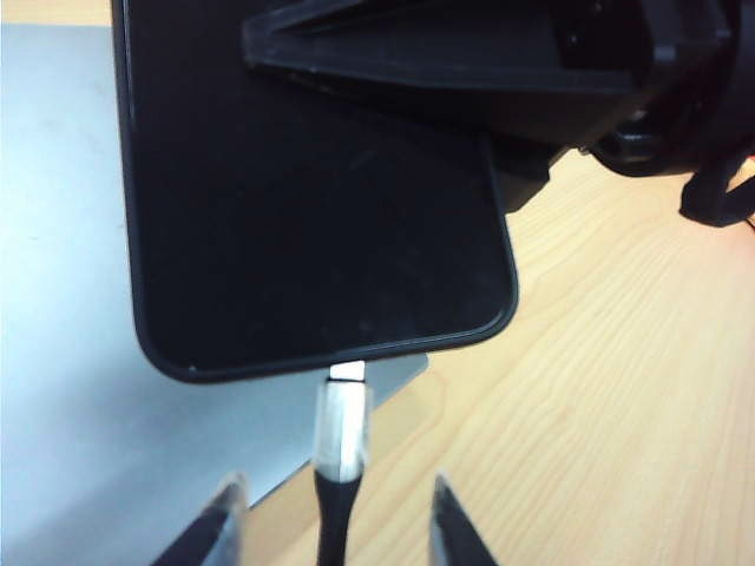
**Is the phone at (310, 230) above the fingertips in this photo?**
Yes

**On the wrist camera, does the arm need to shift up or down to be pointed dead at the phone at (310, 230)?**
Up

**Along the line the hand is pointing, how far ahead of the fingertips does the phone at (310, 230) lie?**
About 3.7 cm

